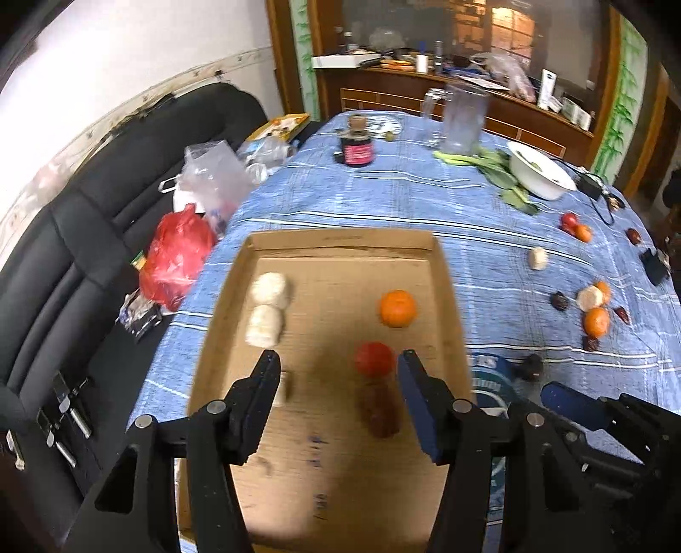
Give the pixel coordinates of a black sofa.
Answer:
(64, 276)

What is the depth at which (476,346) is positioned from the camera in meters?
0.22

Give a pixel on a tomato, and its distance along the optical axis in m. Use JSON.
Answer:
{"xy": [374, 359], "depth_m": 0.191}

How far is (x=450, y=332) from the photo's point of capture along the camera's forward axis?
8.29 inches

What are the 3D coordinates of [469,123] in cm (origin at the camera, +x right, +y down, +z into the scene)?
(22.7, -28.5, 35.2)

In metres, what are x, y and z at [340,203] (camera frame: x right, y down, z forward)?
(0.001, -0.101, 0.309)

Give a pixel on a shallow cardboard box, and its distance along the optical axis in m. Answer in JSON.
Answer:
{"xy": [341, 238], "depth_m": 0.268}

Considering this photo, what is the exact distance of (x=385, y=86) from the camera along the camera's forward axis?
816mm

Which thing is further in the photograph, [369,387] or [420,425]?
[369,387]

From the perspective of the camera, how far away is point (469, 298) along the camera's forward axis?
25.0 cm

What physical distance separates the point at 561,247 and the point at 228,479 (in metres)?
0.43

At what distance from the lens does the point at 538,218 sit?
0.32 metres

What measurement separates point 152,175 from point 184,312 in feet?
2.68

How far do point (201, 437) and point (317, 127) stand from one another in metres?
1.25

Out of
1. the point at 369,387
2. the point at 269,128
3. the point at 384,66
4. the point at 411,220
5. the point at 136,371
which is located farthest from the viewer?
the point at 269,128

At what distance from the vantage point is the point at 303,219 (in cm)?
30.8

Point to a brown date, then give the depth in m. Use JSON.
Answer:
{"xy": [379, 410], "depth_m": 0.180}

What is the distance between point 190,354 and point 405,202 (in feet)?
0.99

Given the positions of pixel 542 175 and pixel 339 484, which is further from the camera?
pixel 542 175

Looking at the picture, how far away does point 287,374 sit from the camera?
21.0 centimetres

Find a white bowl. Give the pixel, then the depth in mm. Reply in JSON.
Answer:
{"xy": [538, 177], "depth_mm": 307}

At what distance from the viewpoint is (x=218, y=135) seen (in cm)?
89.0
